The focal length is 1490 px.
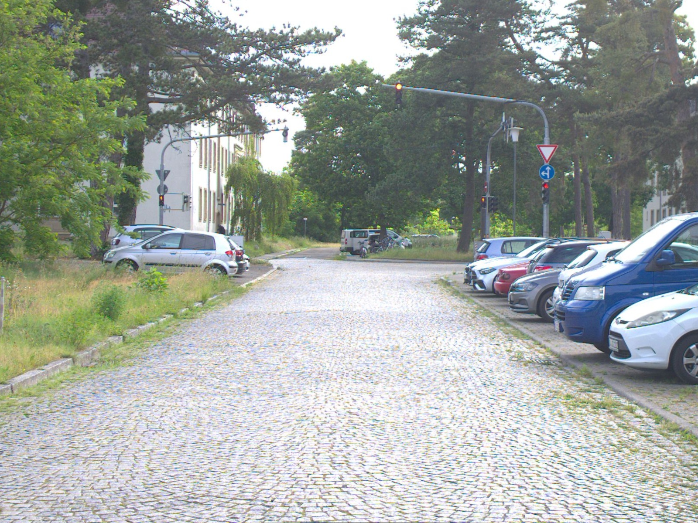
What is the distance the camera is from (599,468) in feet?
33.9

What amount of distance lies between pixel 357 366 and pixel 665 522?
9.49 m

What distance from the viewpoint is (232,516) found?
814cm

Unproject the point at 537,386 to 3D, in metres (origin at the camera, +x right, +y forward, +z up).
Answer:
(2.06, 16.34, -1.36)

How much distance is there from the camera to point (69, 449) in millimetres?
10777

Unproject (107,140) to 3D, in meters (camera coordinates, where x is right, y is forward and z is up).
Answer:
(-6.47, 40.14, 3.24)

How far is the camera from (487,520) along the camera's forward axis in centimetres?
821

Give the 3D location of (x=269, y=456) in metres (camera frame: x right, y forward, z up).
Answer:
(-0.55, 10.35, -1.34)

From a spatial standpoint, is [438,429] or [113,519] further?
[438,429]

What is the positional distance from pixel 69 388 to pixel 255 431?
4.41 m

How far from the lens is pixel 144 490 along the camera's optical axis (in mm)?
9000

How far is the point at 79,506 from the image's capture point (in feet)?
28.0

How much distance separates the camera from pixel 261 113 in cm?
6530

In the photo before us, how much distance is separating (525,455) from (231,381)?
573cm

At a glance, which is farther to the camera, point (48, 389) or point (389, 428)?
point (48, 389)

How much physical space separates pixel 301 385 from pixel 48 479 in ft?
20.0

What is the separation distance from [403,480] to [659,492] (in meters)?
1.62

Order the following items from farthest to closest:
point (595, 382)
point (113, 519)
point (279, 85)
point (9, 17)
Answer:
point (279, 85), point (9, 17), point (595, 382), point (113, 519)

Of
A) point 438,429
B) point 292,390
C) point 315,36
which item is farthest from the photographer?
point 315,36

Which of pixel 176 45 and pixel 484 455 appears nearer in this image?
pixel 484 455

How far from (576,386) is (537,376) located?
1.12 metres

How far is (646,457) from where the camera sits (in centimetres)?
1114

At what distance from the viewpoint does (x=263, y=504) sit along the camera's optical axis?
851cm
